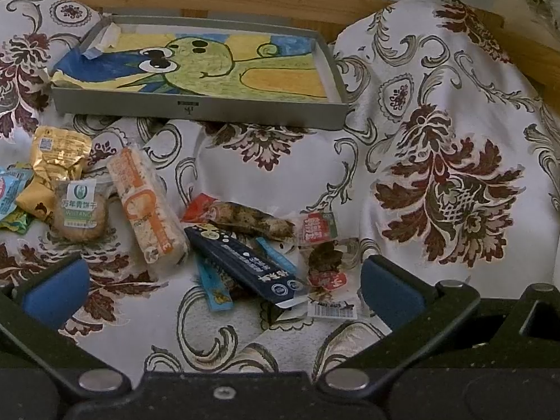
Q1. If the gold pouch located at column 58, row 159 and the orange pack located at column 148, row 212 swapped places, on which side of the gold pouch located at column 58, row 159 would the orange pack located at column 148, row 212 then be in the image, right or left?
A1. Left.

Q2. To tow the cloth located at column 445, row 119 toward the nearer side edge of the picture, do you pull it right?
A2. Yes.

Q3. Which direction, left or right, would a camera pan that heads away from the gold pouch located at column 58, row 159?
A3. Right.

